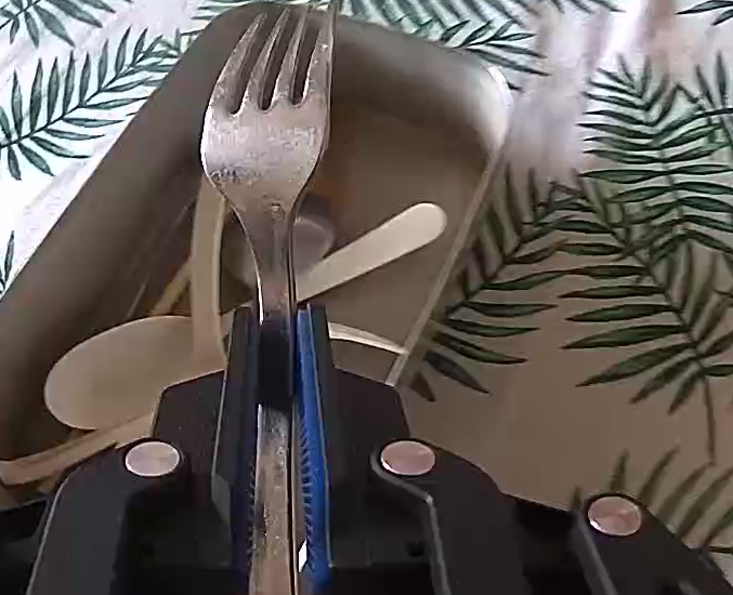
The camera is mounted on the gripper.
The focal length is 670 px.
**Question:** Please tell me whether the spot at pixel <562, 25> or the spot at pixel <31, 412> is farther from the camera.
**Answer:** the spot at pixel <562, 25>

**Question:** Who's closer to the camera, the spot at pixel <367, 175> or the spot at pixel <665, 562>?
**Answer:** the spot at pixel <665, 562>

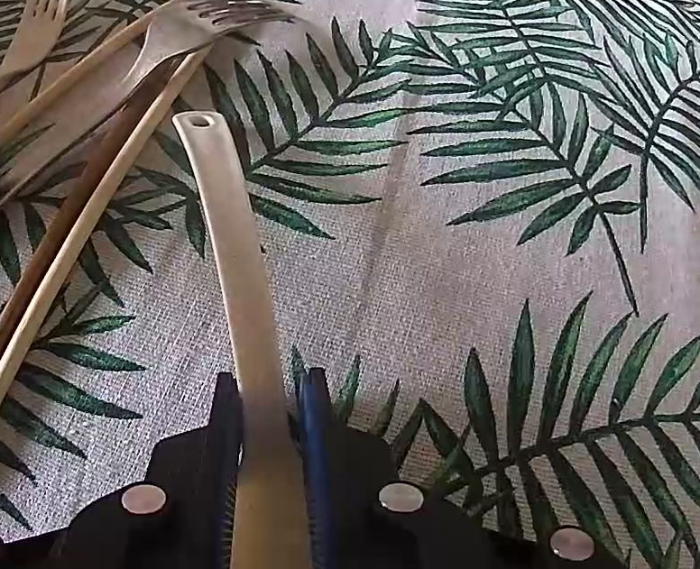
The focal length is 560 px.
**Question:** Please tell me whether the spot at pixel <54, 54> or the spot at pixel <110, 237> is farther from the camera.
**Answer:** the spot at pixel <54, 54>

**Question:** Who's closer to the camera, the spot at pixel <317, 142> or the spot at pixel <127, 552>?
**Answer:** the spot at pixel <127, 552>

